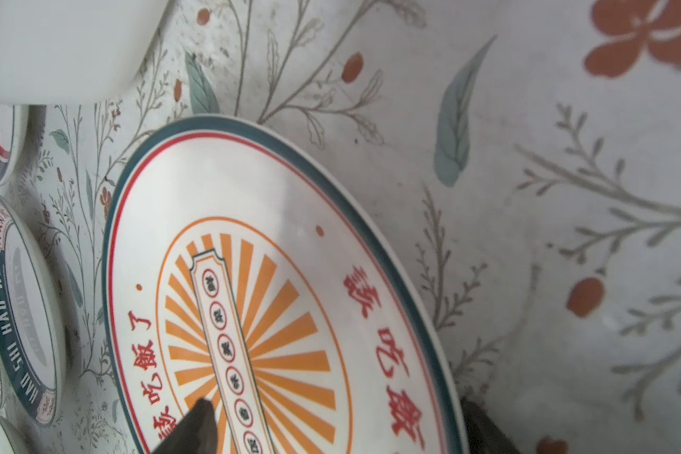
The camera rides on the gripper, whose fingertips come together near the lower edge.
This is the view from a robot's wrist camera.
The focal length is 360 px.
**Find the depth of the glossy round teal-rimmed plate located at [267, 315].
1: 186mm 2: 87mm 3: 127mm**
3: 127mm

**Tool frame: the glossy round teal-rimmed plate located at [267, 315]'s up/down offset from the tool axis in mm?**
3mm up.

**gripper to the glossy round teal-rimmed plate located at [267, 315]: go left or go right?
1: right 2: left**
2: left

